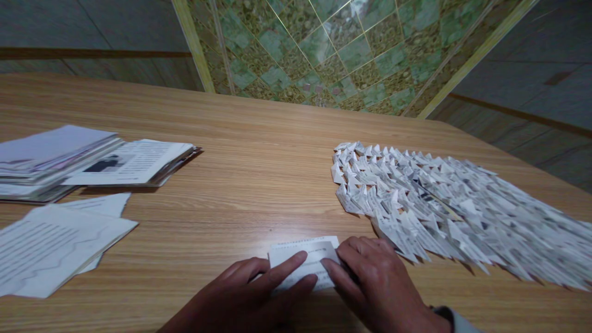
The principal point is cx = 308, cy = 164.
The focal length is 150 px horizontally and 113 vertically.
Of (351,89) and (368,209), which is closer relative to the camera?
(368,209)

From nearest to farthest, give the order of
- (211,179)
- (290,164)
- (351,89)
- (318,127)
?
(211,179)
(290,164)
(318,127)
(351,89)

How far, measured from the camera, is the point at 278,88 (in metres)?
1.86

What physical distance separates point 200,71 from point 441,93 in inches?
115.83

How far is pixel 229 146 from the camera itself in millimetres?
414

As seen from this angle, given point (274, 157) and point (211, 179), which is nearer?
point (211, 179)

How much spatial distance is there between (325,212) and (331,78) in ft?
6.92

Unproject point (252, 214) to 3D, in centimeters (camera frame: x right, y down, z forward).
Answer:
(-9.7, 11.5, 25.4)

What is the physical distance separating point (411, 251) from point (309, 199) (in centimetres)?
19.0

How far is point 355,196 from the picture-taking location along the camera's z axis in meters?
0.30

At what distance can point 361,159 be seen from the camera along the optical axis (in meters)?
0.42

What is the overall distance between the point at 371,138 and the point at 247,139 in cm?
45.8

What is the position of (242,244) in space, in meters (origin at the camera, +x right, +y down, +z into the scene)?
(-0.095, 0.156, 0.214)

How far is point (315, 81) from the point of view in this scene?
1.79m

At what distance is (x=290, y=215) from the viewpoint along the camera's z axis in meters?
0.26

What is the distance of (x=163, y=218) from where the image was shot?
230 mm

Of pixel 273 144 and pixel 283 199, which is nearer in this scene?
pixel 283 199

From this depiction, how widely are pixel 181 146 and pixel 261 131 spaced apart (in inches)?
9.94

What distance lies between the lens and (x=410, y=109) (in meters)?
2.11

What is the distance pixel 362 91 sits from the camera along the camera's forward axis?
73.92 inches

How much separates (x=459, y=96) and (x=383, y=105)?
0.78 meters

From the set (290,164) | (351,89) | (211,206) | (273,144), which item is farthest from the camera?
(351,89)

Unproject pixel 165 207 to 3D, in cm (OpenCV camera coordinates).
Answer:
(-24.0, 9.7, 24.6)
